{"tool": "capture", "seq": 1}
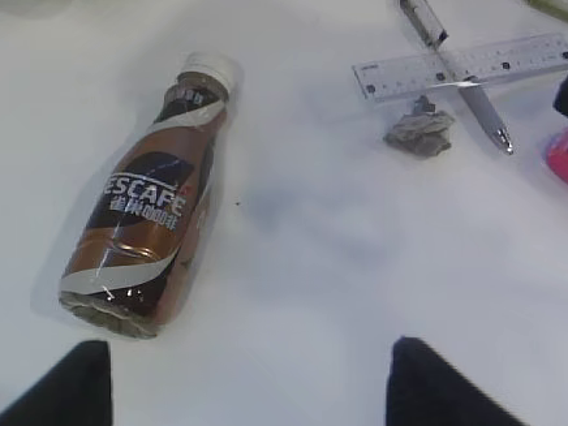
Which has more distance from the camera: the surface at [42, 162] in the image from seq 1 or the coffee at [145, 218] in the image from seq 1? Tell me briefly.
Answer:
The surface at [42, 162] in the image from seq 1, it's more distant.
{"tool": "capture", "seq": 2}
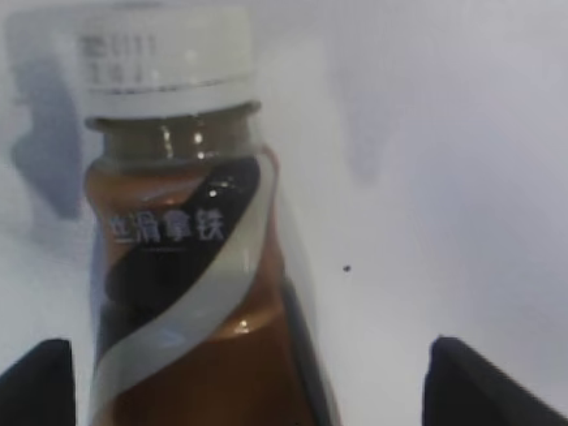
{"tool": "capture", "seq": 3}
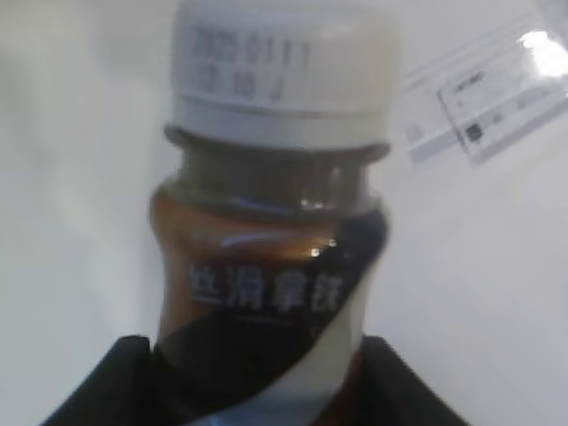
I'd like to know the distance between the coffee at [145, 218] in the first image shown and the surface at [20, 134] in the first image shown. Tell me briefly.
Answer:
~12.7cm
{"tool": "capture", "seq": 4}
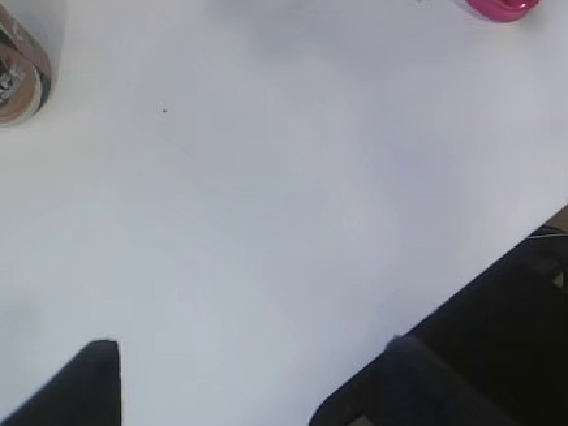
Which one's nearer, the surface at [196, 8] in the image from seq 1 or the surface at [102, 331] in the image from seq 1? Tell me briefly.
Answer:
The surface at [102, 331] in the image from seq 1, by the look of it.
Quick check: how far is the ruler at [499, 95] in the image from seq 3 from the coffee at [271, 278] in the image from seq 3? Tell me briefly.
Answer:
The distance is about 18.7cm.
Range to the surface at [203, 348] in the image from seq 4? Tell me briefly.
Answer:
The camera is 37.6cm from the surface at [203, 348] in the image from seq 4.
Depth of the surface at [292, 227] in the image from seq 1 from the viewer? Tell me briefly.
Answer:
38.0cm or so.
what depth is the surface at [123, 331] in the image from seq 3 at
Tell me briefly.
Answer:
The surface at [123, 331] in the image from seq 3 sits about 22.9cm away.
